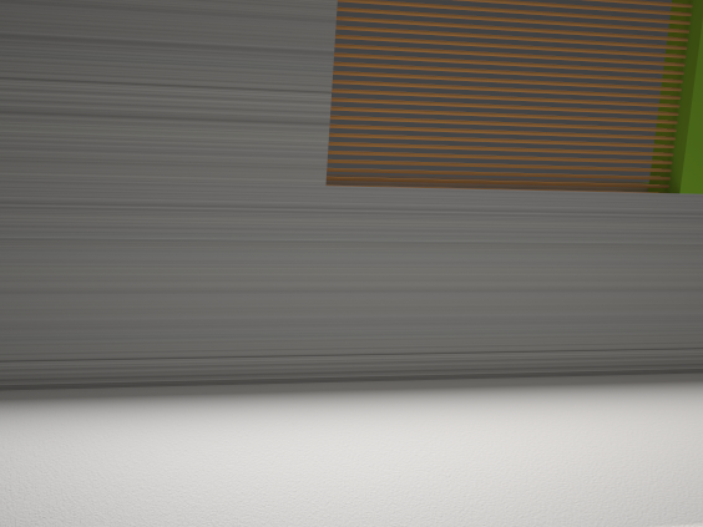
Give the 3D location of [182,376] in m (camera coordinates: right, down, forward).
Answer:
(-0.54, 0.36, 3.56)

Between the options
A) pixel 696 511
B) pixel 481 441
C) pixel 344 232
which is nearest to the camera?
pixel 696 511

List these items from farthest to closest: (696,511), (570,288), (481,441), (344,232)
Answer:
(570,288)
(344,232)
(481,441)
(696,511)

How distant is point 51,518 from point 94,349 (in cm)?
88

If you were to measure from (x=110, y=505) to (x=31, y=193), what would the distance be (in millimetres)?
1042

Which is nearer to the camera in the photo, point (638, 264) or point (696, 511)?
point (696, 511)

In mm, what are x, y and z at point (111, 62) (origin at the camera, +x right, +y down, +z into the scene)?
(-713, -597, 3255)

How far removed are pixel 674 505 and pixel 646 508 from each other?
0.09 m

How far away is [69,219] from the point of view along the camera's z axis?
11.0 feet

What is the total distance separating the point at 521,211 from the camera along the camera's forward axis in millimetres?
3704

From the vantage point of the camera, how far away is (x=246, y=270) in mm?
3519

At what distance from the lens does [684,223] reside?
3871 millimetres

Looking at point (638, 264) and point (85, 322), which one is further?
point (638, 264)

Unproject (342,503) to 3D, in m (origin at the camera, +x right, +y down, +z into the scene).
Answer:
(-0.02, 0.61, 2.83)

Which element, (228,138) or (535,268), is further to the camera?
(535,268)

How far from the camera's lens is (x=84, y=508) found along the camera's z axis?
271cm

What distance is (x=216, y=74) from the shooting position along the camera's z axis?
3.34m

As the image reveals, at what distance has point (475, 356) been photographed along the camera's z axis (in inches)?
150

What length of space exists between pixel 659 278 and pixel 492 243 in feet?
2.15

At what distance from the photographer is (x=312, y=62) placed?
11.2ft

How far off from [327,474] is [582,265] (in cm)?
131

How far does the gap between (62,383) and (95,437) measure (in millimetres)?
403

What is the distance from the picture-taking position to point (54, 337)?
3420mm
